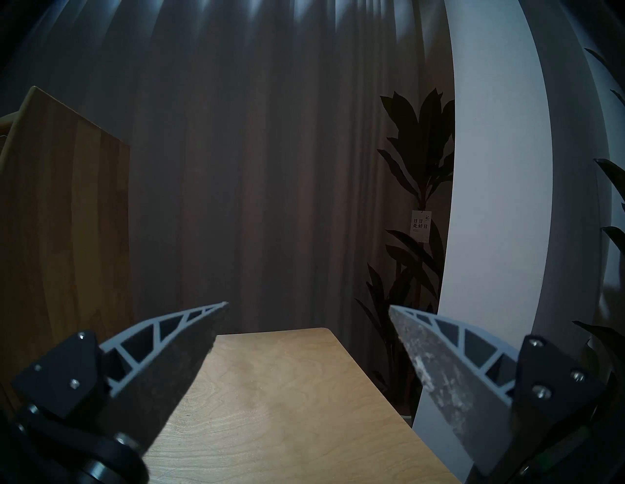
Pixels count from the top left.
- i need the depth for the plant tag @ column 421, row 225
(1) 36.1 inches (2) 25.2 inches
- 1
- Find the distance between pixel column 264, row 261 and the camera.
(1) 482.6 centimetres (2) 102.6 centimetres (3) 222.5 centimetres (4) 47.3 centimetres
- 2
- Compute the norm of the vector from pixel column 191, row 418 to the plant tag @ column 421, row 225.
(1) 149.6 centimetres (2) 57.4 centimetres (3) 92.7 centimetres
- 3
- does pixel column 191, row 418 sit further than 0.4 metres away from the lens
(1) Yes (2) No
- 2
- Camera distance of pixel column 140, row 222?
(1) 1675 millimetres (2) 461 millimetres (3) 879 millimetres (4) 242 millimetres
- 3
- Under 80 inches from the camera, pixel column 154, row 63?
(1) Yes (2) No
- 1
